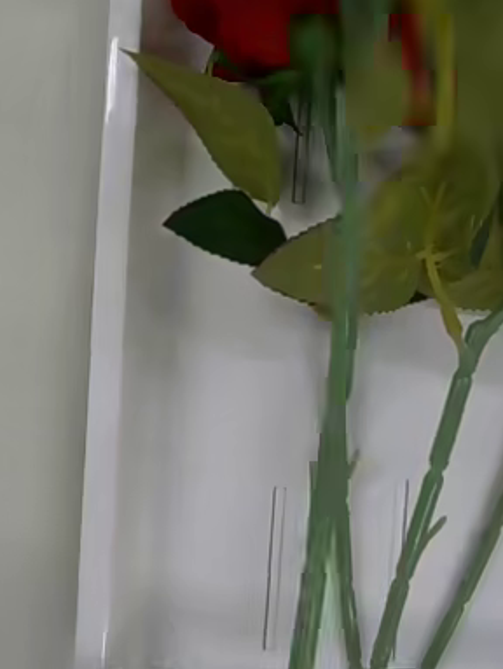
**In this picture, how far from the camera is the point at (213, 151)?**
25 cm.

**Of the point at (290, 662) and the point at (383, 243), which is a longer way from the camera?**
The point at (290, 662).

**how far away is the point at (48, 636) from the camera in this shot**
29 cm.

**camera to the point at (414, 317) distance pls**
26 cm.

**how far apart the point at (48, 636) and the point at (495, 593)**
19 cm.

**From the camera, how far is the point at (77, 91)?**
29 cm.

